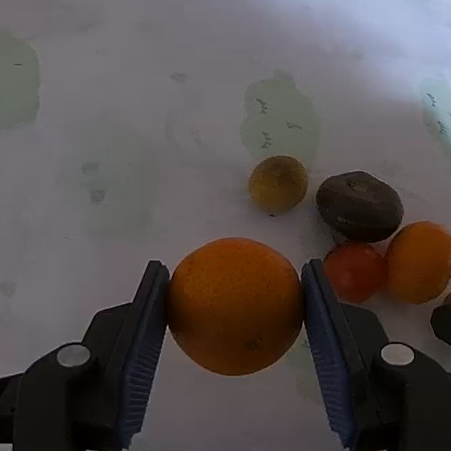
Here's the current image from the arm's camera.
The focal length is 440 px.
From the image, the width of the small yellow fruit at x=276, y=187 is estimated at 2.7 centimetres.
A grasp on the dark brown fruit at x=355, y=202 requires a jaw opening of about 4.1 centimetres.
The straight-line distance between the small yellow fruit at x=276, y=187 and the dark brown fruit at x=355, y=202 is 3.6 centimetres.
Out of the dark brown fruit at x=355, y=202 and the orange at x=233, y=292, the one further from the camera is the dark brown fruit.
